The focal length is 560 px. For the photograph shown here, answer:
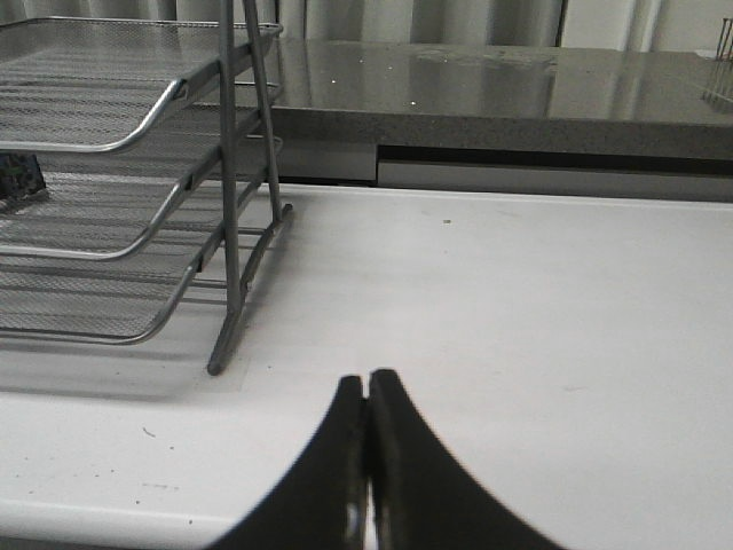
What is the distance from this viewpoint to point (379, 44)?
1139 millimetres

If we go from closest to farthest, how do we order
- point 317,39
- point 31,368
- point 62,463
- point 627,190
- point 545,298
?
1. point 62,463
2. point 31,368
3. point 545,298
4. point 627,190
5. point 317,39

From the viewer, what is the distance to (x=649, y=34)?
3.695ft

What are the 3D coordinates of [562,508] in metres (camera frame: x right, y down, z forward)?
(0.107, 0.131, 0.304)

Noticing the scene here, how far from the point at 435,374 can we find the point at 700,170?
0.48 meters

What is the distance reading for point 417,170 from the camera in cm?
69.3

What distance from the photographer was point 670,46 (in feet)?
3.75

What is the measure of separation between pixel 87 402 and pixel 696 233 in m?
0.59

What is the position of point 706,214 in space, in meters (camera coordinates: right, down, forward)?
(0.389, -0.053, 0.646)

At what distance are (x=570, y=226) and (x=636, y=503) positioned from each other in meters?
0.36

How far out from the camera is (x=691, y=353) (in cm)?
42.3

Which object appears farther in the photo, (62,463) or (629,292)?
(629,292)

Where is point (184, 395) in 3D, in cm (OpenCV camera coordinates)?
(-11.7, 8.8, 37.2)

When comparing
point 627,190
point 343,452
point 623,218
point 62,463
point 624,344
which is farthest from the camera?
point 627,190

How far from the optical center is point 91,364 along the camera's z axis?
396 millimetres

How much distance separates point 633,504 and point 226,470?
0.735 feet

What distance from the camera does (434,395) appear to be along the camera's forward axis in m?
0.38

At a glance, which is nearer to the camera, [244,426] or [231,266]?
[244,426]

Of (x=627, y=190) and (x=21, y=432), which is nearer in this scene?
(x=21, y=432)

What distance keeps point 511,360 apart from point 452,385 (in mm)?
54

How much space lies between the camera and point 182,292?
0.36 meters

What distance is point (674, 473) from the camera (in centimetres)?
32.5

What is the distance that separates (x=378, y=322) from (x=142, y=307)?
0.18 m
